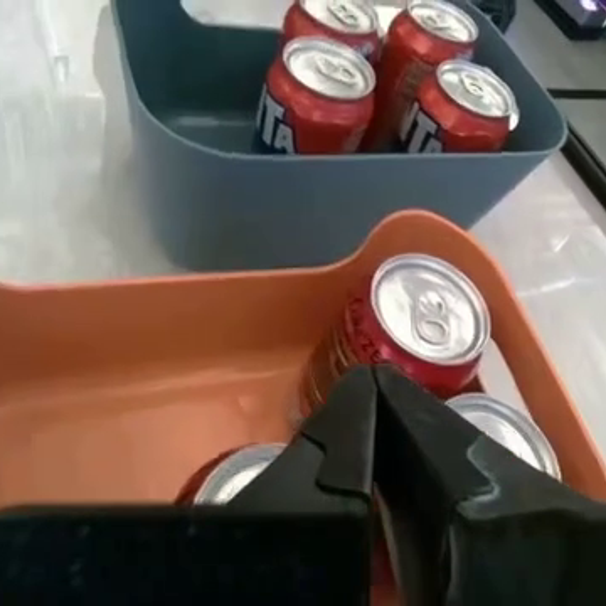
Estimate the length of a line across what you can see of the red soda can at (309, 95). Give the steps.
Actual span ≈ 6.2 cm
Edges: (263, 93), (372, 100)
Apparent span = √((372 - 263)² + (100 - 93)²) = 109 px
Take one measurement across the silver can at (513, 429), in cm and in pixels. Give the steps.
Actual span ≈ 4.4 cm
Edges: (461, 393), (557, 459)
Apparent span = √((557 - 461)² + (459 - 393)²) = 116 px
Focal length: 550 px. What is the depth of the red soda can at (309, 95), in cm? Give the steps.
Distance = focal length · actual span / apparent span = 550 · 6.2 / 109 = 31.3 cm
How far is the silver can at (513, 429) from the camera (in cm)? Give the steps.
Distance = focal length · actual span / apparent span = 550 · 4.4 / 116 = 20.9 cm
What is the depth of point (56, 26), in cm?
45.7
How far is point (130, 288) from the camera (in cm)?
25.3
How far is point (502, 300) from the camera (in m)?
0.26
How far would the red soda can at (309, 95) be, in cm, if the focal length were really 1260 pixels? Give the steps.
Distance = focal length · actual span / apparent span = 1260 · 6.2 / 109 = 71.7 cm
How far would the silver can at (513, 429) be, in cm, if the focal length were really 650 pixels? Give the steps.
Distance = focal length · actual span / apparent span = 650 · 4.4 / 116 = 24.7 cm
